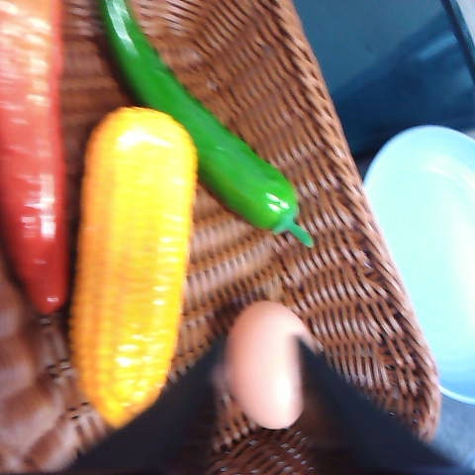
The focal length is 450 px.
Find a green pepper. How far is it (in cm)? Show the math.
Pixel: (213, 148)
Edges: (104, 22), (296, 239)
Size in pixels = √((296 - 104)² + (239 - 22)²) = 290 px
Real size ≈ 14.5 cm
Depth = focal length × real size / size in pixels = 450 × 14.5 / 290 = 22.5 cm
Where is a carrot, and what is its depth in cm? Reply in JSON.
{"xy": [22, 148], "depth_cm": 18.3}
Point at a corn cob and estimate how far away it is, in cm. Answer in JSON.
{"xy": [131, 261], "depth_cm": 18.0}
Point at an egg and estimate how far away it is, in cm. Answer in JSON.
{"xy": [264, 364], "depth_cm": 20.5}
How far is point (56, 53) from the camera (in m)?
0.19
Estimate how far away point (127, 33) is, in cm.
22.1
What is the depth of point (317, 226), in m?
0.25
